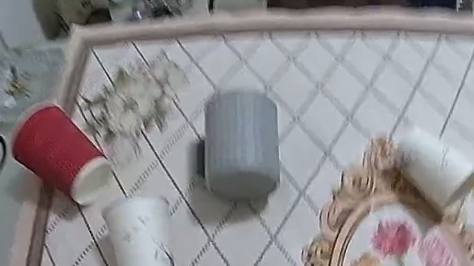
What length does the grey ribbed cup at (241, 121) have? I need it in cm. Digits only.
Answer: 11.9
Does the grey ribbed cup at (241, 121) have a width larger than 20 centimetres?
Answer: no
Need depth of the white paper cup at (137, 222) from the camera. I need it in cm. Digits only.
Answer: 44.5
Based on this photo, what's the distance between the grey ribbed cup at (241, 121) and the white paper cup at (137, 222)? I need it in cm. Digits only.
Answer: 15.3
